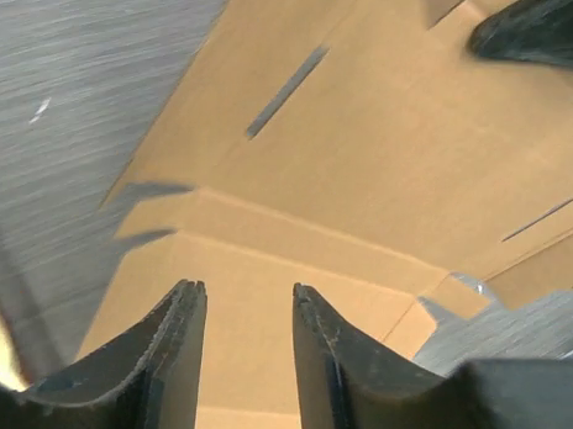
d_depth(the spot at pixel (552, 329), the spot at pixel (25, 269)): 15.0cm
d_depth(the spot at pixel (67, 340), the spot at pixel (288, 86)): 15.6cm
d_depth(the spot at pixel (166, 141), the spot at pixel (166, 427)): 11.5cm
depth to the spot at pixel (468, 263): 33.3cm
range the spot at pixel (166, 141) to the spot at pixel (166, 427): 13.6cm
